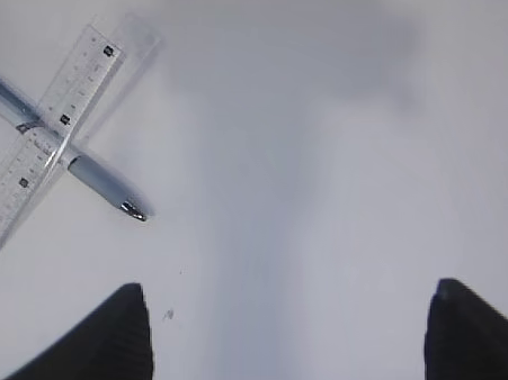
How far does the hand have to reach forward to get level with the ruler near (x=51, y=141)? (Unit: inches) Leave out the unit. 8.5
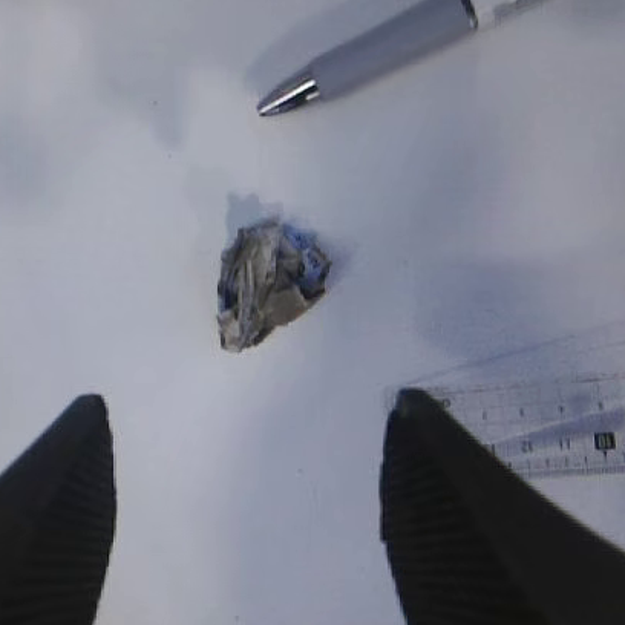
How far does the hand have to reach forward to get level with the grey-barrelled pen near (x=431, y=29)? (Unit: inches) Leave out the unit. 3.3
